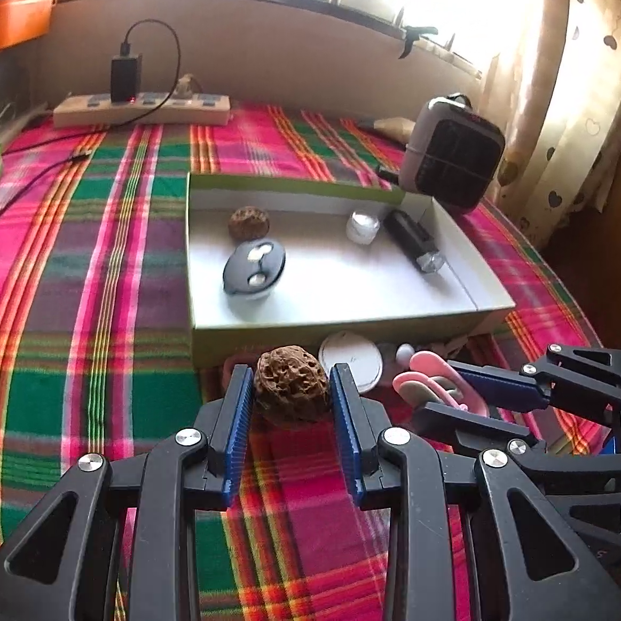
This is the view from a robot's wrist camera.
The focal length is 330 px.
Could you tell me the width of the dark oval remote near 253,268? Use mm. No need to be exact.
Maybe 38 millimeters.
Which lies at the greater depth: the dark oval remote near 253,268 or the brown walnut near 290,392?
The more distant is the dark oval remote.
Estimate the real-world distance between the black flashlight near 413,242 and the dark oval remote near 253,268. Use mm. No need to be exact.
152 millimeters
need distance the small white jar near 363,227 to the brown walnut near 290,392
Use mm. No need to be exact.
Close to 191 millimeters.
